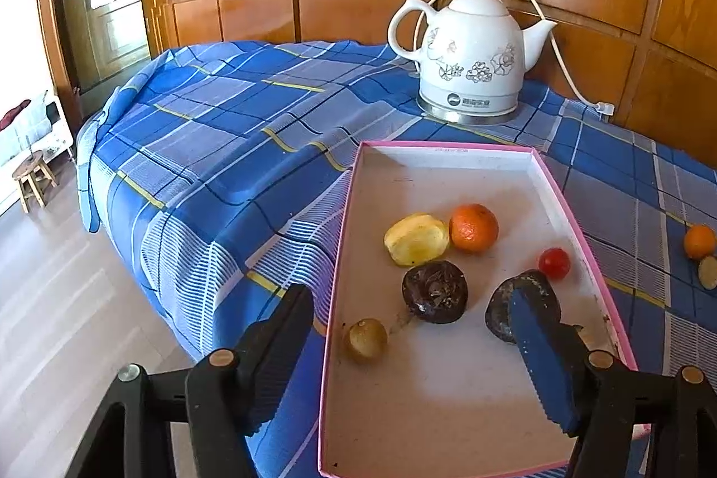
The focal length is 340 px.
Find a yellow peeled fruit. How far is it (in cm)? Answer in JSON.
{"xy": [419, 237], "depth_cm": 25.7}
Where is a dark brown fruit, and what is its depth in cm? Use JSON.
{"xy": [435, 287], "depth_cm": 21.7}
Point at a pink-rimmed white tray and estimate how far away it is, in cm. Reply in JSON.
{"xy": [447, 409], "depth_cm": 17.5}
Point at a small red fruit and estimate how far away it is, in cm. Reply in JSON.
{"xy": [553, 260], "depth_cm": 24.3}
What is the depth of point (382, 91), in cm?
51.3
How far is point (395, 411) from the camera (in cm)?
17.3
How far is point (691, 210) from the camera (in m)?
0.34
